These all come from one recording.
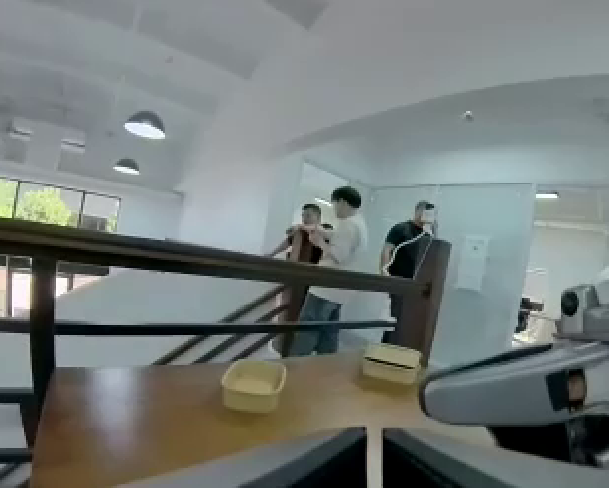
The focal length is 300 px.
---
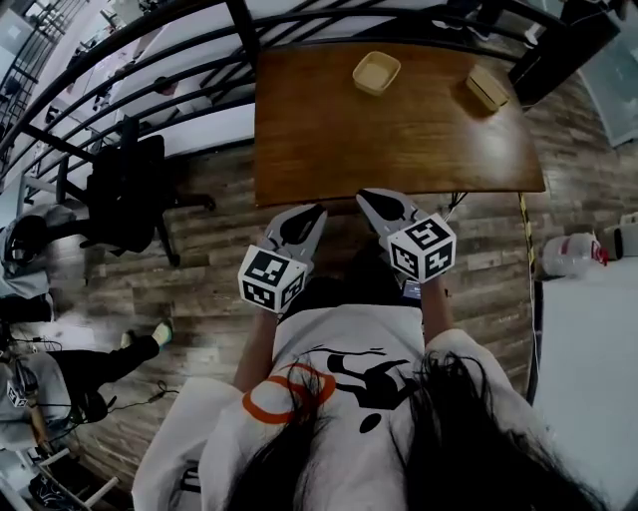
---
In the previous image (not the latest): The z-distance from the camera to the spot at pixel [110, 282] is 1.97 metres.
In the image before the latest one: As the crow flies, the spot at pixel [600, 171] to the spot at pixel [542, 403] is 3.52 metres.
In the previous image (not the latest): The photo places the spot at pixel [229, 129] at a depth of 4.37 metres.
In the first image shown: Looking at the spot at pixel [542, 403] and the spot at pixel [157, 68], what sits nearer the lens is the spot at pixel [542, 403].
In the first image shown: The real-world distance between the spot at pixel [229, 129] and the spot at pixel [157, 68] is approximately 1.34 metres.
